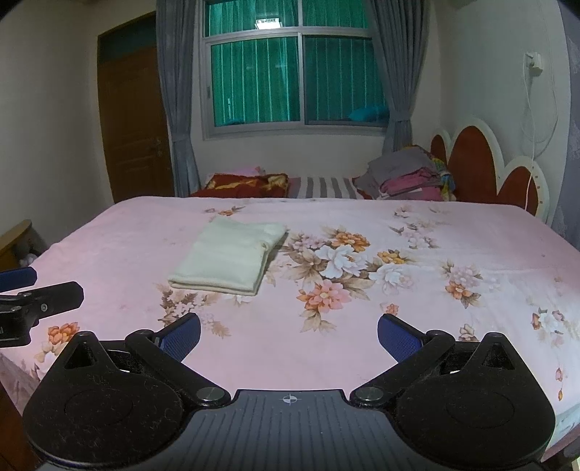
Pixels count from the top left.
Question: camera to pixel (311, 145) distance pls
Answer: About 212 cm.

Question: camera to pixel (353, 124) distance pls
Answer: About 203 cm.

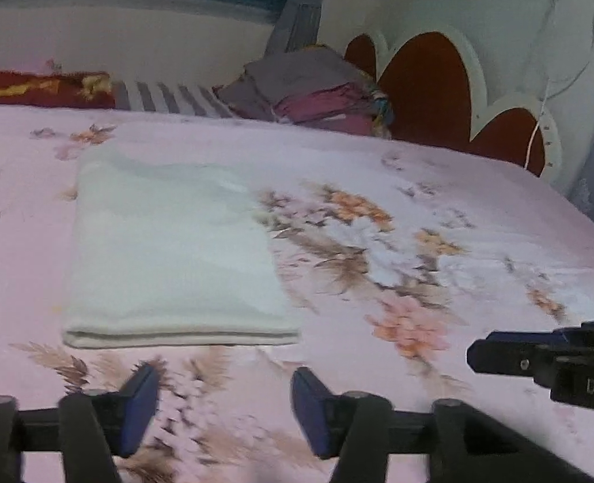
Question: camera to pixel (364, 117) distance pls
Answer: About 168 cm.

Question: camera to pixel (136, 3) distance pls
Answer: About 165 cm.

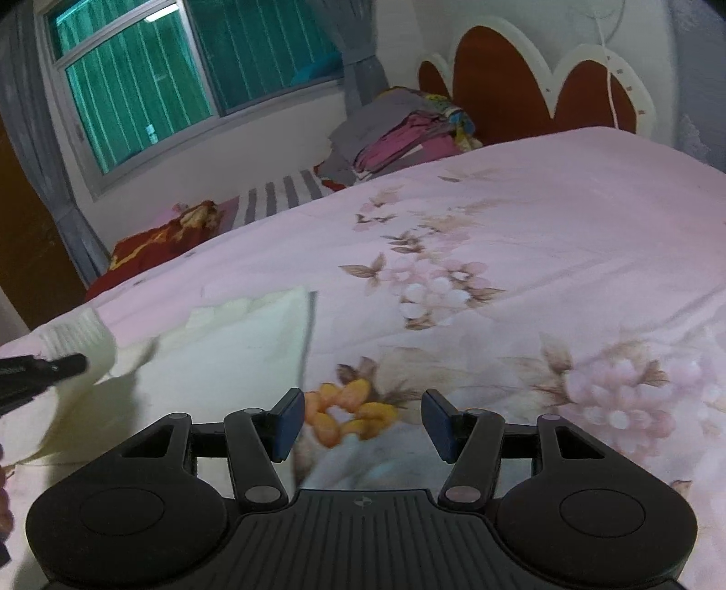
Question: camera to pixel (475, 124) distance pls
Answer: About 125 cm.

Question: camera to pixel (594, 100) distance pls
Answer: About 64 cm.

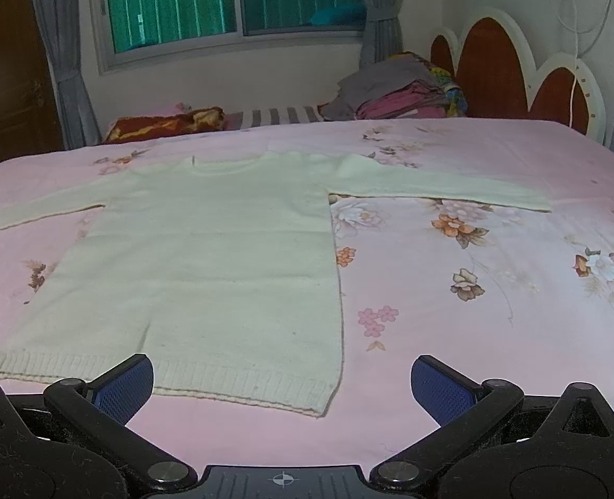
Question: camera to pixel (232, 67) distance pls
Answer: About 201 cm.

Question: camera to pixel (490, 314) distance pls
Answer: About 35 cm.

